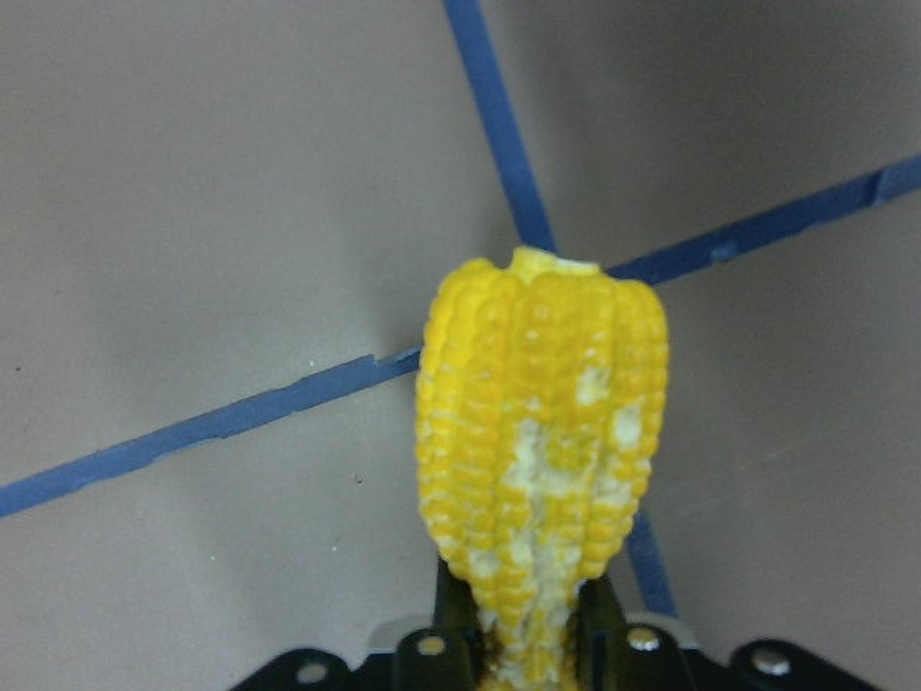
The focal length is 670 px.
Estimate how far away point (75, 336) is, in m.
0.215
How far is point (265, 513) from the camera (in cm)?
22.6
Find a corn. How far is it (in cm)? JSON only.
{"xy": [541, 380], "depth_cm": 12.1}
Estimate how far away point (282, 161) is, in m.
0.206
